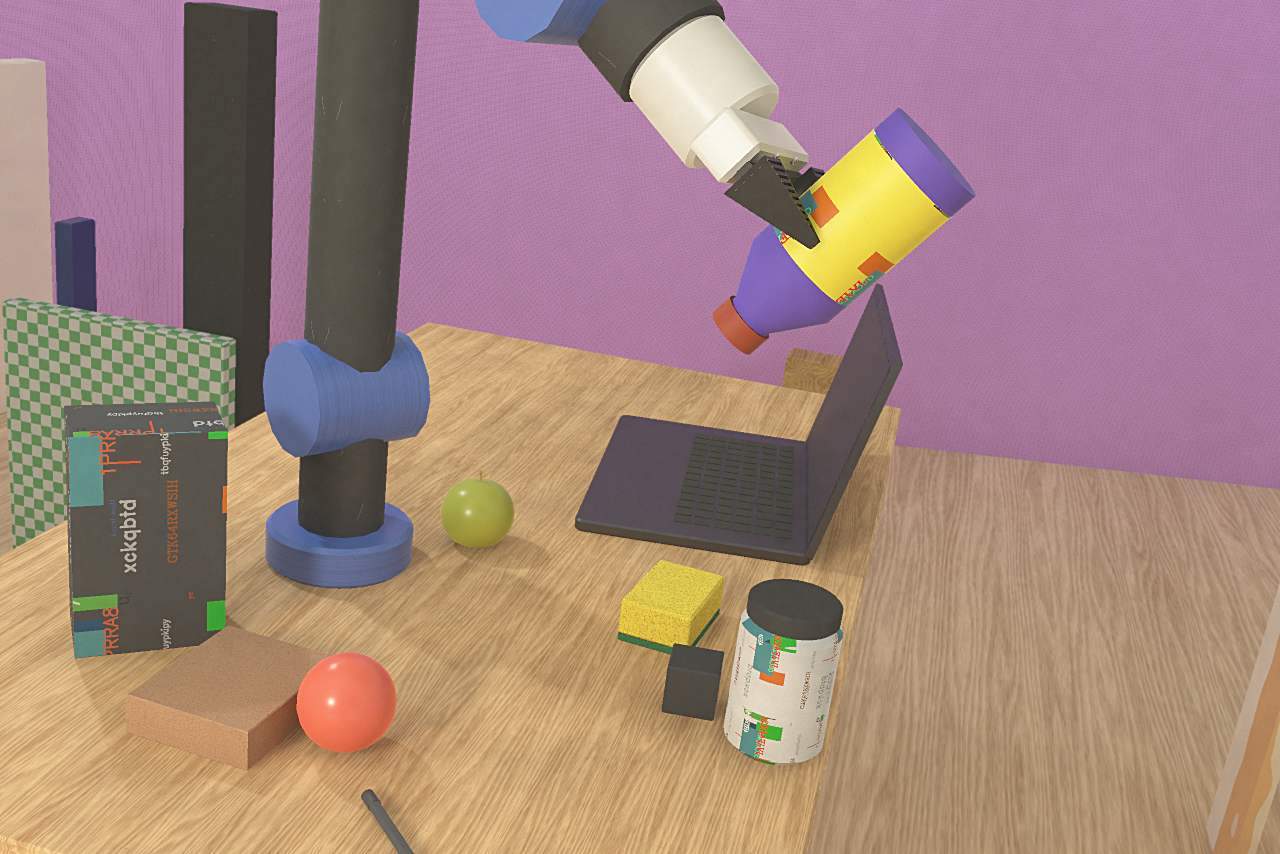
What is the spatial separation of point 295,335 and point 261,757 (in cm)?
351.6

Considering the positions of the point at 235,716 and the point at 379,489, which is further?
the point at 379,489

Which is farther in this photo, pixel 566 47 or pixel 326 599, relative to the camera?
pixel 566 47

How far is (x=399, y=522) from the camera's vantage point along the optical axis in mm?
1101

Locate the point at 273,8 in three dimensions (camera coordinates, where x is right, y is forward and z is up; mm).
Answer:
(-1082, 3870, 1236)

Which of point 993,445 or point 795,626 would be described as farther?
point 993,445

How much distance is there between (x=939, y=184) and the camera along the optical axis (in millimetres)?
623

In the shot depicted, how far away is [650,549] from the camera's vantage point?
1.194 m

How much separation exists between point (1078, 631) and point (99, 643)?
2.648 m

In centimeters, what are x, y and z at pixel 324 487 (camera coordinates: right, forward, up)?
(-25.2, 104.5, -4.8)

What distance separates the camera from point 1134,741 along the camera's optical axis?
8.743ft

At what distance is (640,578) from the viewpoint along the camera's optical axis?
113.4cm

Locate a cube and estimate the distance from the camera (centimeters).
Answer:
(692,682), 91.9 centimeters

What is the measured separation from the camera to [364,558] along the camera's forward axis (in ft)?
3.432

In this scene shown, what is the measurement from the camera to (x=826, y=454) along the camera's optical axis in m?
1.300

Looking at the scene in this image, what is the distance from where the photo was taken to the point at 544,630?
1025mm

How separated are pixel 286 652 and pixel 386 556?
0.176 m

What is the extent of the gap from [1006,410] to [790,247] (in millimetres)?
3762
